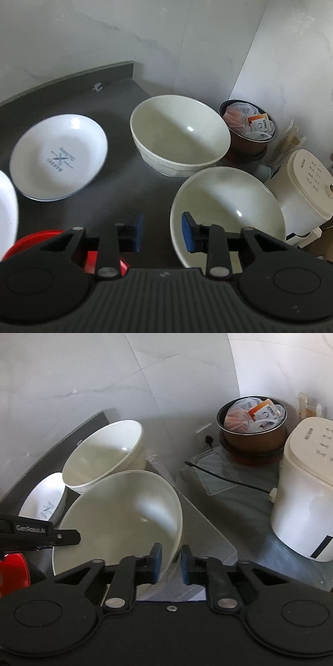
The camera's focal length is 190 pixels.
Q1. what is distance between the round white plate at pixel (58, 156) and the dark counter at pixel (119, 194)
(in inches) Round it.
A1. 5 inches.

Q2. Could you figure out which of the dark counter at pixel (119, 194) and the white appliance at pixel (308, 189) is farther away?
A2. The white appliance.

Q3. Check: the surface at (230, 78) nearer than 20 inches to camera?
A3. No.

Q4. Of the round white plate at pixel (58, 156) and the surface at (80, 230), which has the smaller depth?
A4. The surface at (80, 230).

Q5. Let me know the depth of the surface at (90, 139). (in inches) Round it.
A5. 12 inches.

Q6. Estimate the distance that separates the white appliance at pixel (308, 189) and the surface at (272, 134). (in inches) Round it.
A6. 12 inches.

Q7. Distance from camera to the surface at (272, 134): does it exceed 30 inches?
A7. No.

